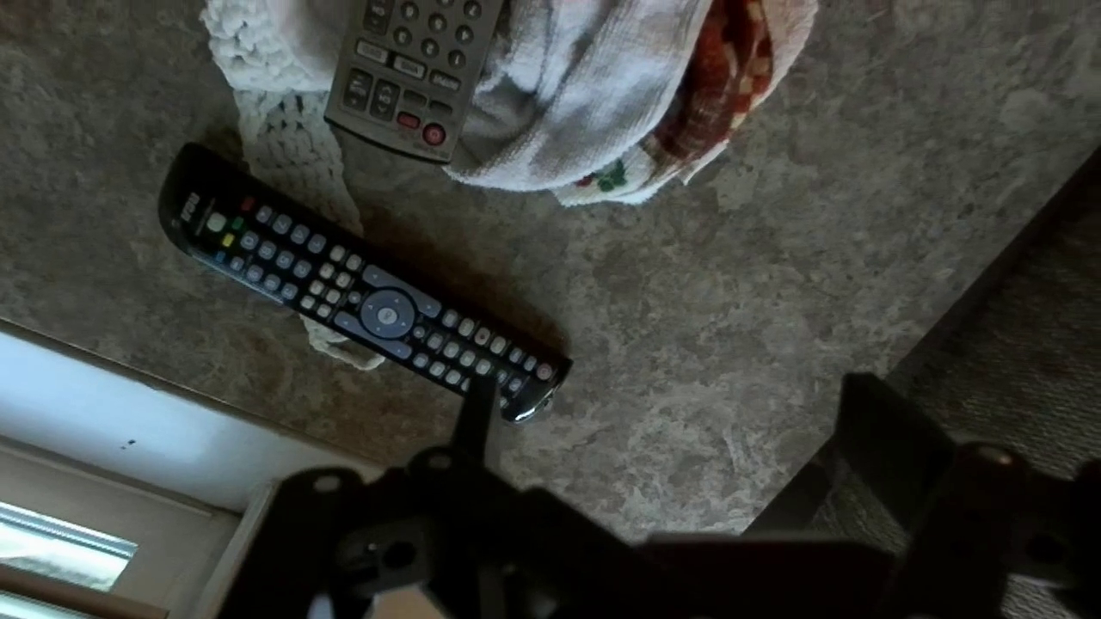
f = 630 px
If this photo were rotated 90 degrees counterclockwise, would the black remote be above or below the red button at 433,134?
Below.
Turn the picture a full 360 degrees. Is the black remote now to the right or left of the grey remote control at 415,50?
Left.
